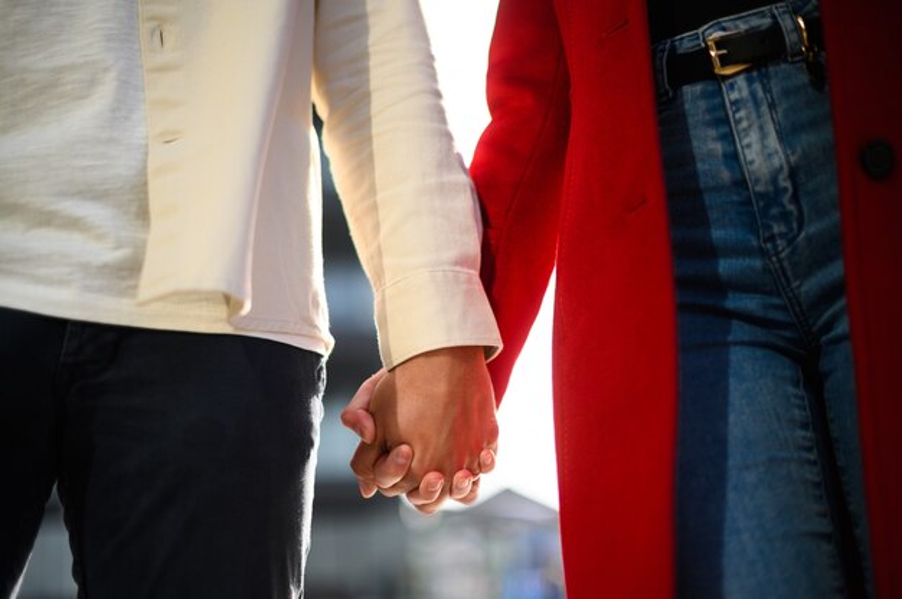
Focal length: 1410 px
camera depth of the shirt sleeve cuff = 4.5 ft
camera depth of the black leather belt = 4.3 ft
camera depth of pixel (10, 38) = 4.2 ft
